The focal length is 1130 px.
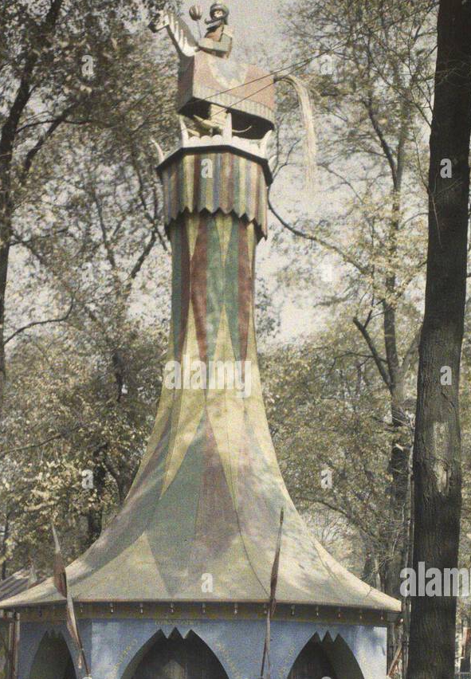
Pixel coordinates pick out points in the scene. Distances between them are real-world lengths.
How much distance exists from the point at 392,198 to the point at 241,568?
4854 millimetres

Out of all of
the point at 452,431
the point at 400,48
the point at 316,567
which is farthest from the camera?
the point at 316,567

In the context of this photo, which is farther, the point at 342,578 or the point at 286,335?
the point at 286,335

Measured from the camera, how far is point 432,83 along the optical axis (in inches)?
438

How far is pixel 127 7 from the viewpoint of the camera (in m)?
11.8

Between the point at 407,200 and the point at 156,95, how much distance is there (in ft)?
10.8

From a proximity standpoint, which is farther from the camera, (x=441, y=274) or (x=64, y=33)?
(x=64, y=33)

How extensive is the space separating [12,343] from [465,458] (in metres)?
6.59

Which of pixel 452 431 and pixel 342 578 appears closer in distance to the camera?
pixel 452 431

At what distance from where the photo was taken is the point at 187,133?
13806 mm

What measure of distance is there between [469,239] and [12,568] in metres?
13.5

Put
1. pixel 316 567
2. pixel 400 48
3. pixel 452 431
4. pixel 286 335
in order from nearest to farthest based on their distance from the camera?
pixel 452 431 → pixel 400 48 → pixel 316 567 → pixel 286 335

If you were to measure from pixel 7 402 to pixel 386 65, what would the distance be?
7688 millimetres

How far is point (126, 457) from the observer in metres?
17.6

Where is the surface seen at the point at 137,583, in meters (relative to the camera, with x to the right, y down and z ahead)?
(-1.10, 2.73, 12.51)

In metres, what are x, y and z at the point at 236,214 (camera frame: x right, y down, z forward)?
(0.01, -1.52, 13.97)

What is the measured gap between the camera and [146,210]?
15859 millimetres

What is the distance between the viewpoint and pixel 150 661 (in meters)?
12.5

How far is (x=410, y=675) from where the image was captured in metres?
7.93

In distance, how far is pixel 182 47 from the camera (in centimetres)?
1257

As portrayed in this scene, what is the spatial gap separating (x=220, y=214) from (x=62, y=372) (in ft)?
13.3

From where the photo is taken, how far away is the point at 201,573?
41.2 ft

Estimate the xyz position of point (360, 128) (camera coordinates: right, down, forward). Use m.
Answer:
(1.47, -2.47, 13.53)
